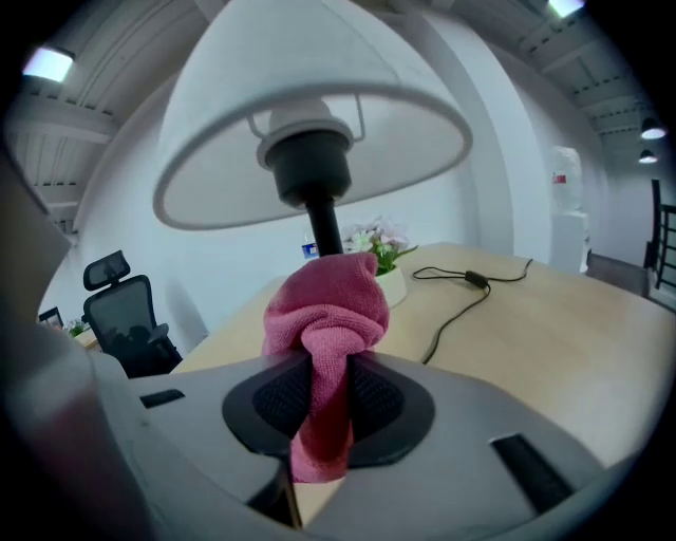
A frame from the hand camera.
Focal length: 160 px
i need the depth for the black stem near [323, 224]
0.10 m, roughly.
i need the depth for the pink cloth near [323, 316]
0.09 m, roughly.
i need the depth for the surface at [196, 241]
0.85 m, roughly.
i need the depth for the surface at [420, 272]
0.48 m, roughly.
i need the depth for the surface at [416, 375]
0.06 m, roughly.
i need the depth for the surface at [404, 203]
0.79 m, roughly.
